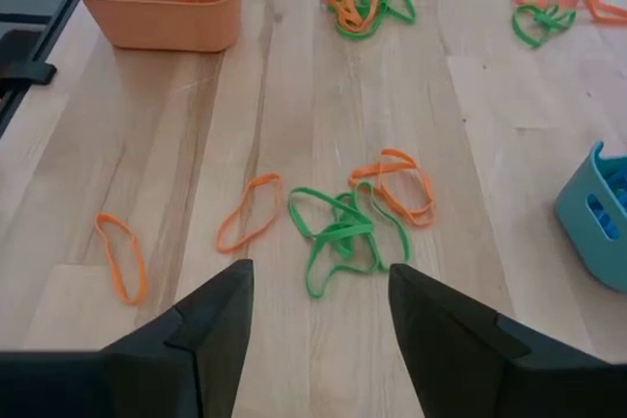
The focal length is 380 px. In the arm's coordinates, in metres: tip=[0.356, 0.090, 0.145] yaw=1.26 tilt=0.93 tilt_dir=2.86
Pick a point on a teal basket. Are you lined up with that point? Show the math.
Teal basket: at (619, 256)
Where the gripper would land if lowered straight down: (315, 370)
Error right in the image ≈ 0.196 m
Error up in the image ≈ 0.062 m
Image right, in the arm's axes = (cos(yaw), sin(yaw)) = (cos(1.26), sin(1.26)) = (0.306, 0.952)
Image up, in the arm's axes = (-sin(yaw), cos(yaw)) = (-0.952, 0.306)
Move = error right · image right + error up · image up = 0.196 · (0.306, 0.952) + 0.062 · (-0.952, 0.306) = (0.001, 0.206) m
Target = tip + move = (0.356, 0.090) + (0.001, 0.206) = (0.357, 0.296) m
Length of the move = √(0.001² + 0.206²) = 0.206 m
Lined up (within 0.02 m)? 0.206 ≥ 0.02, so no
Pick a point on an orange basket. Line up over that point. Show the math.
Orange basket: at (186, 24)
Where the gripper would land if lowered straight down: (315, 370)
Error right in the image ≈ -0.113 m
Error up in the image ≈ 0.301 m
Image right, in the arm's axes = (cos(yaw), sin(yaw)) = (cos(1.26), sin(1.26)) = (0.306, 0.952)
Image up, in the arm's axes = (-sin(yaw), cos(yaw)) = (-0.952, 0.306)
Move = error right · image right + error up · image up = -0.113 · (0.306, 0.952) + 0.301 · (-0.952, 0.306) = (-0.321, -0.015) m
Target = tip + move = (0.356, 0.090) + (-0.321, -0.015) = (0.035, 0.075) m
Length of the move = √((-0.321)² + (-0.015)²) = 0.321 m
Lined up to begin with (within 0.02 m)? 0.321 ≥ 0.02, so no
